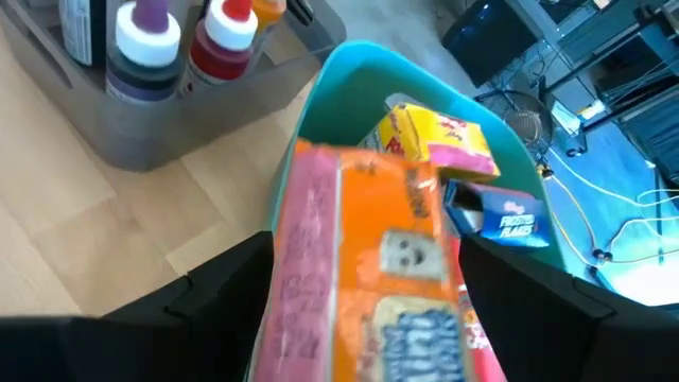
Judging by the wrist camera, the tool tip reaches alignment with the teal bin at <350, 53> by moving up.
Projected onto the approach axis, the distance from the fingertips to the teal bin at <350, 53> comes to 129 millimetres.
Relative to the jaws, the side-to-side position of the teal bin at <350, 53> is 3 millimetres to the left.
